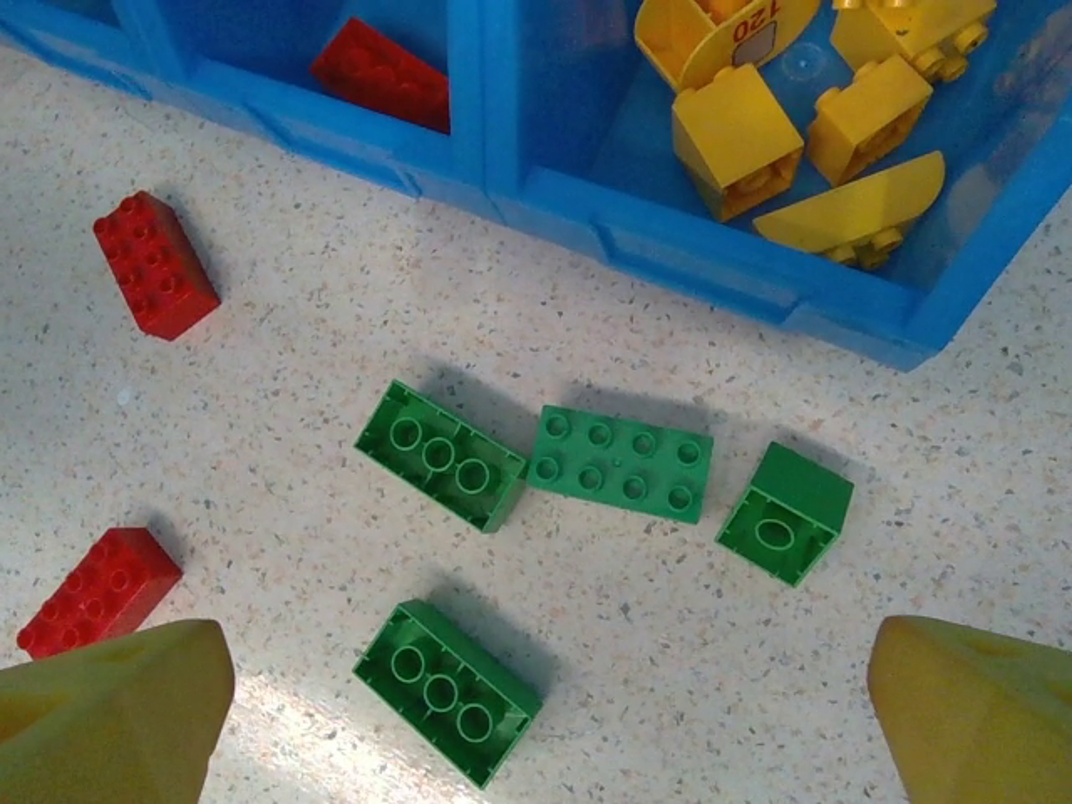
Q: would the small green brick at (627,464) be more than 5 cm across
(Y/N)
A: N
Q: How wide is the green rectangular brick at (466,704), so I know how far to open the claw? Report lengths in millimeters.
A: ~36 mm
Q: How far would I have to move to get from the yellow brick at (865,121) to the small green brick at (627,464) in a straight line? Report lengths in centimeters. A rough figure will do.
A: ~14 cm
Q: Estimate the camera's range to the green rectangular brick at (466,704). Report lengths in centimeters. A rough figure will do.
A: ~24 cm
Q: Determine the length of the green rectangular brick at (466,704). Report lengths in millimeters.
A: ~64 mm
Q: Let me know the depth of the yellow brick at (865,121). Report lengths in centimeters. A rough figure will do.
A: ~22 cm
